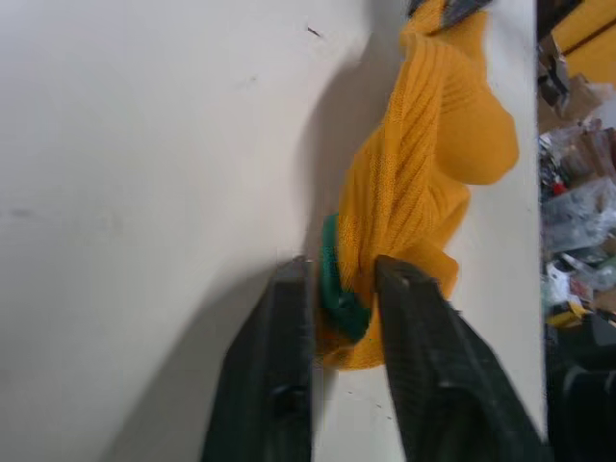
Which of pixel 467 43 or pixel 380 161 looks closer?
pixel 380 161

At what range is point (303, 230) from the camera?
11.2cm

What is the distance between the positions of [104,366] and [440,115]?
0.123m

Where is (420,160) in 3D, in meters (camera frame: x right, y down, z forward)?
(0.033, -0.020, 0.109)

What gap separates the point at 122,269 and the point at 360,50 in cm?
13.9

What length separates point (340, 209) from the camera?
4.02 inches

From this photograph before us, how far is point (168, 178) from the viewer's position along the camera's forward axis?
0.311 ft

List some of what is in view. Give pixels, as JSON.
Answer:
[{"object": "green band", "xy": [337, 285]}]

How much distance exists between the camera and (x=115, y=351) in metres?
0.077

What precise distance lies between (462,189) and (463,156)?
12 mm

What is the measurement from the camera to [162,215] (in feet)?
0.299

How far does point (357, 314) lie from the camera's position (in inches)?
3.71

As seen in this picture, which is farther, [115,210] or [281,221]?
[281,221]

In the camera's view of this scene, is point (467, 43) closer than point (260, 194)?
No

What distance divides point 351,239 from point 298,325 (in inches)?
1.37

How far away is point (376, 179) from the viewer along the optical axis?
0.329 feet

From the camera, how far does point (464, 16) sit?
0.153m

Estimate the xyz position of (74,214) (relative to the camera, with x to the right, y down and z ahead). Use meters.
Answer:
(-0.050, -0.003, 0.081)
